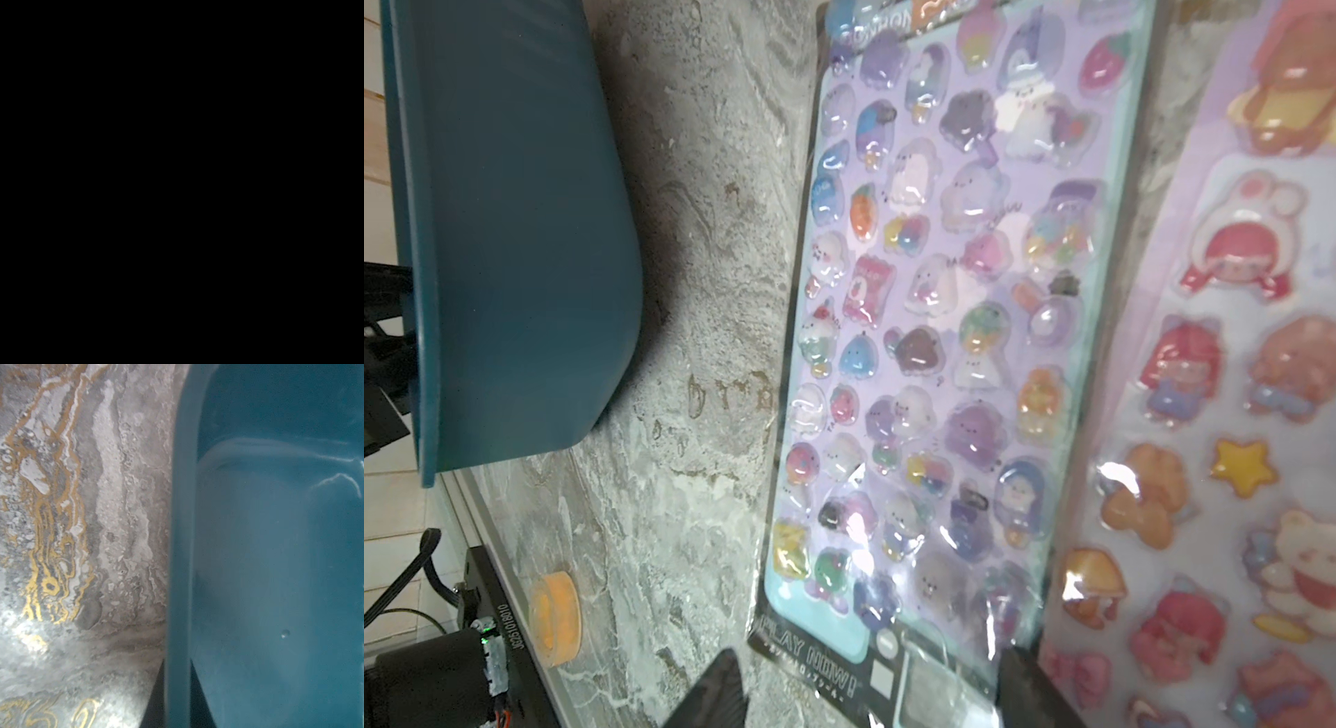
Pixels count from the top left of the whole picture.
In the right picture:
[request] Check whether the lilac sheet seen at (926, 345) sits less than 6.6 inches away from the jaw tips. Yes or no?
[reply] yes
